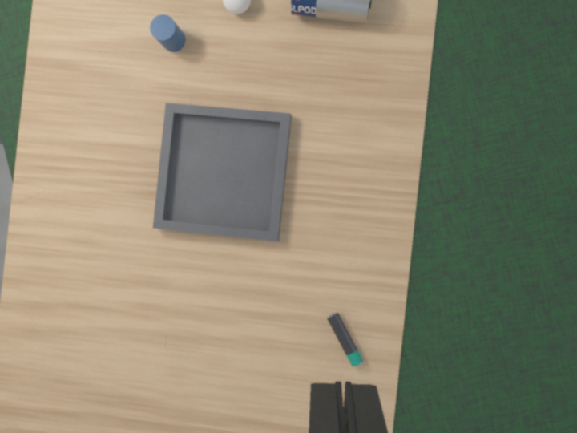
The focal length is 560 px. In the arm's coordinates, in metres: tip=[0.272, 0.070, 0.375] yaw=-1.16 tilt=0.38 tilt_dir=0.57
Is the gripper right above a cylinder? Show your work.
Cylinder: pixel (167, 33)
Spot straight below the gripper: (340, 279)
Error right in the picture ≈ -0.140 m
Error up in the picture ≈ 0.194 m
Picture right, in the arm's axes = (cos(yaw), sin(yaw)) = (cos(-1.16), sin(-1.16)) = (0.399, -0.917)
Picture up, in the arm's axes = (-sin(yaw), cos(yaw)) = (0.917, 0.399)
Move = error right * picture right + error up * picture up = -0.140 * (0.399, -0.917) + 0.194 * (0.917, 0.399) = (0.122, 0.206) m
Target = tip + move = (0.272, 0.070) + (0.122, 0.206) = (0.394, 0.276) m
Length of the move = sqrt(0.122^2 + 0.206^2) = 0.239 m
Lined up (within 0.02 m)? 0.239 >= 0.02, so no
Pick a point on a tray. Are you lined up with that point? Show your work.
Tray: pixel (222, 171)
Spot straight below the gripper: (340, 279)
Error right in the picture ≈ -0.100 m
Error up in the picture ≈ 0.087 m
Picture right, in the arm's axes = (cos(yaw), sin(yaw)) = (cos(-1.16), sin(-1.16)) = (0.399, -0.917)
Picture up, in the arm's axes = (-sin(yaw), cos(yaw)) = (0.917, 0.399)
Move = error right * picture right + error up * picture up = -0.100 * (0.399, -0.917) + 0.087 * (0.917, 0.399) = (0.040, 0.126) m
Target = tip + move = (0.272, 0.070) + (0.040, 0.126) = (0.312, 0.196) m
Length of the move = sqrt(0.040^2 + 0.126^2) = 0.132 m
Lined up (within 0.02 m)? 0.132 >= 0.02, so no
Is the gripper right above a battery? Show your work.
Battery: pixel (344, 339)
Spot straight below the gripper: (340, 279)
Error right in the picture ≈ 0.005 m
Error up in the picture ≈ -0.046 m
Picture right, in the arm's axes = (cos(yaw), sin(yaw)) = (cos(-1.16), sin(-1.16)) = (0.399, -0.917)
Picture up, in the arm's axes = (-sin(yaw), cos(yaw)) = (0.917, 0.399)
Move = error right * picture right + error up * picture up = 0.005 * (0.399, -0.917) + (-0.046) * (0.917, 0.399) = (-0.040, -0.023) m
Target = tip + move = (0.272, 0.070) + (-0.040, -0.023) = (0.232, 0.047) m
Length of the move = sqrt((-0.040)^2 + (-0.023)^2) = 0.046 m
Lined up (within 0.02 m)? 0.046 >= 0.02, so no
